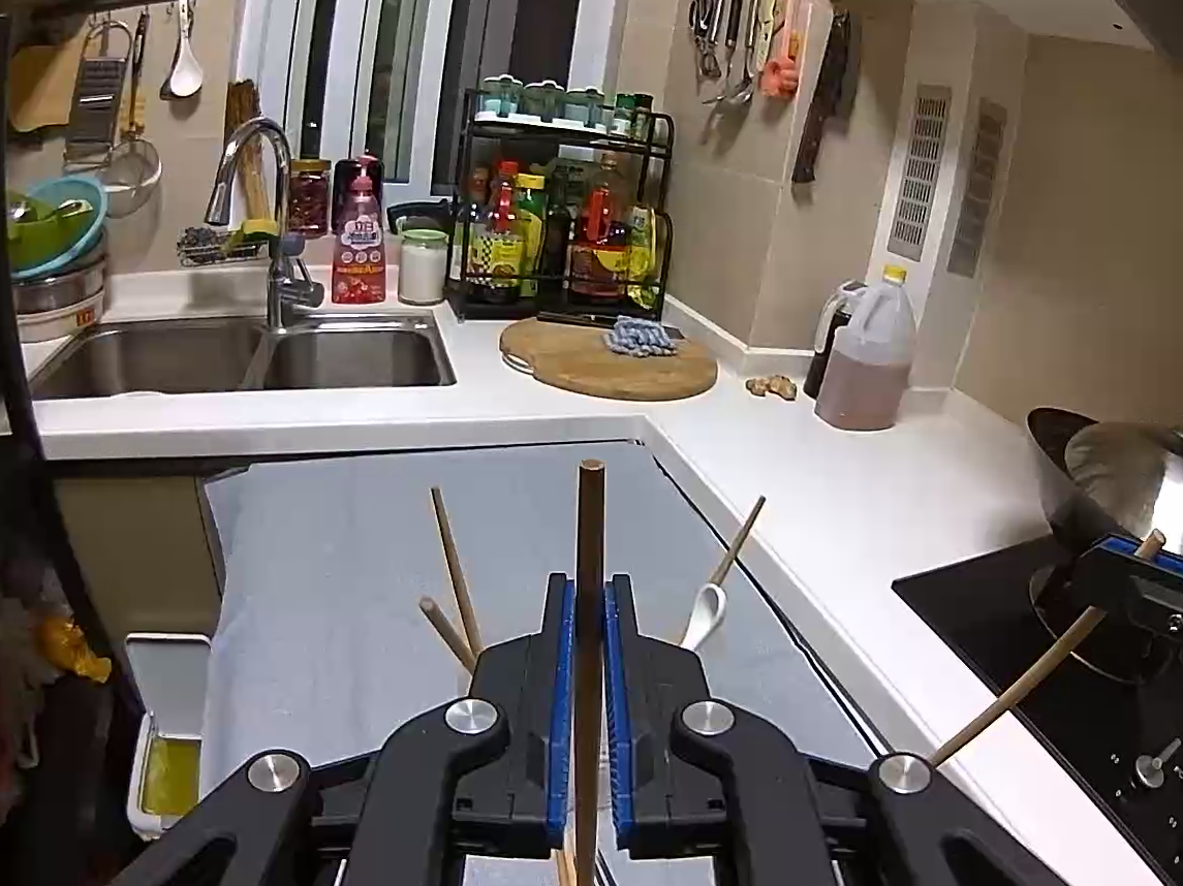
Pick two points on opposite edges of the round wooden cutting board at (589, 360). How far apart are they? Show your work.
Real span: about 33.1 cm
Edge pixels: (501, 348), (715, 378)
Span in pixels = sqrt((715 - 501)^2 + (378 - 348)^2) = 216 px
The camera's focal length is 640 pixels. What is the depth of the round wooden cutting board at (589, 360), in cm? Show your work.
Depth = focal length * real span / span in pixels = 640 * 33.1 / 216 = 98.1 cm
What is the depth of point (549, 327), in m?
1.077
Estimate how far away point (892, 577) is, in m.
0.568
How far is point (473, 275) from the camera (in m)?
1.102
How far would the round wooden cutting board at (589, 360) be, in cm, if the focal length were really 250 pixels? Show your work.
Depth = focal length * real span / span in pixels = 250 * 33.1 / 216 = 38.3 cm
